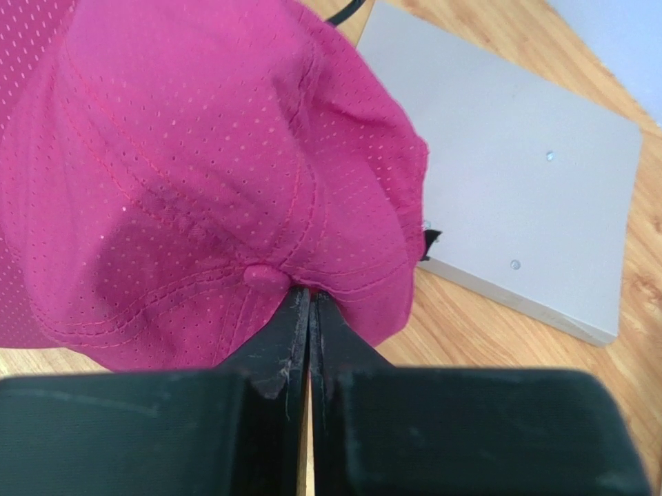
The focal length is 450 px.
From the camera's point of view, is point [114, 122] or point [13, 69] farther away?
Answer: point [13, 69]
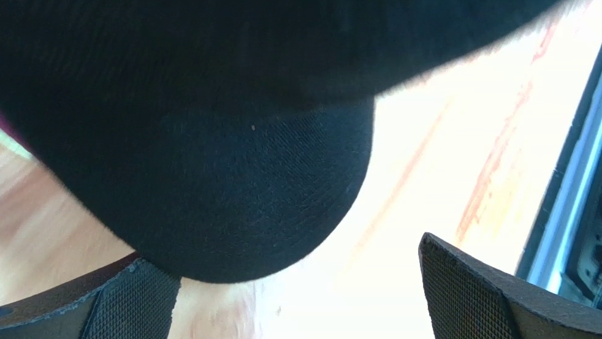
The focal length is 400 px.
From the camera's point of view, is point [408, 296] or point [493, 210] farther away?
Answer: point [493, 210]
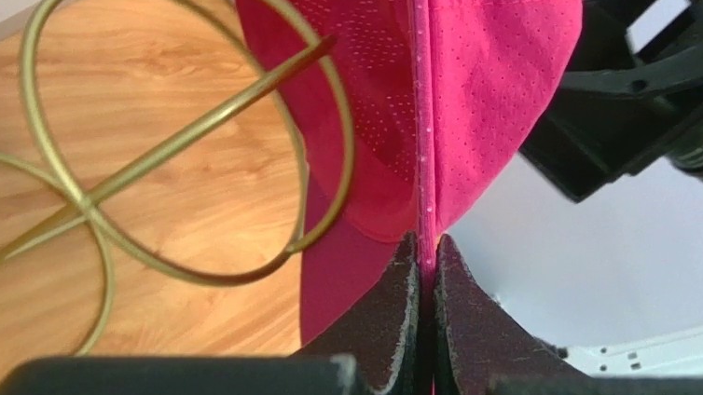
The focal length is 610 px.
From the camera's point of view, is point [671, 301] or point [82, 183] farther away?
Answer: point [671, 301]
